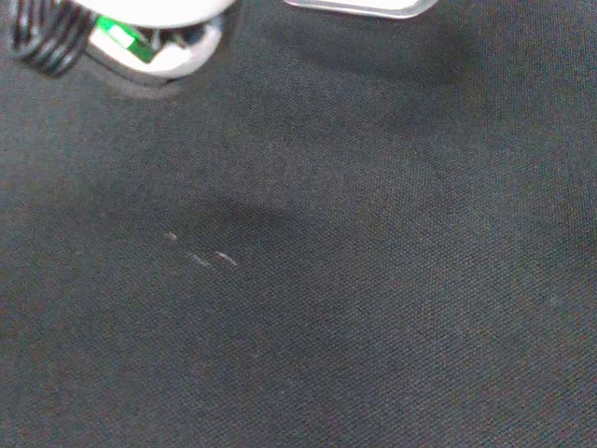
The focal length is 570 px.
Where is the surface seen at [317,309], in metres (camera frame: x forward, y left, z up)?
(0.131, -0.004, -0.020)

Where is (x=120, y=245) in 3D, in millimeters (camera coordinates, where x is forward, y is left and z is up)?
(138, 43, -5)

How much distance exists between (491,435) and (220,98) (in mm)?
107

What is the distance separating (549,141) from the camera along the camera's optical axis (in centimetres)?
15.2

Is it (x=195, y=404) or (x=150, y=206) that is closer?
(x=195, y=404)

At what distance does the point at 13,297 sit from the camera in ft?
0.43

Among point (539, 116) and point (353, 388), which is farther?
point (539, 116)

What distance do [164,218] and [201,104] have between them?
0.04 m

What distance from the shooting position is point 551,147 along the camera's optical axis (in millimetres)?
151

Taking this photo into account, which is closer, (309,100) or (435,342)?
(435,342)

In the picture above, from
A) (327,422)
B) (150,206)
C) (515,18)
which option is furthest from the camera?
(515,18)

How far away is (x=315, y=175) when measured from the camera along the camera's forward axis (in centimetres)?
14.7

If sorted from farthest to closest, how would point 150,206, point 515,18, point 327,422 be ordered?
point 515,18, point 150,206, point 327,422

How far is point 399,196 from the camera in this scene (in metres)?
0.14

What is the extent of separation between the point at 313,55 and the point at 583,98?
7.6cm

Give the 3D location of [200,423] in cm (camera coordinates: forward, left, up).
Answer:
(12.0, 2.1, -4.2)

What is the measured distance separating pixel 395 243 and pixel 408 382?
0.108 feet

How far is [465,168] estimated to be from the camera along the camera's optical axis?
0.486ft

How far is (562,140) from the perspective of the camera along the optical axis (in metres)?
0.15

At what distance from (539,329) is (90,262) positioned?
105mm

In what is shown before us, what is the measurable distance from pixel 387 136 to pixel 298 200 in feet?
0.10

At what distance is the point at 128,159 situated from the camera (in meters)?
0.15

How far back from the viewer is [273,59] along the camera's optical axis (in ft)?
0.54
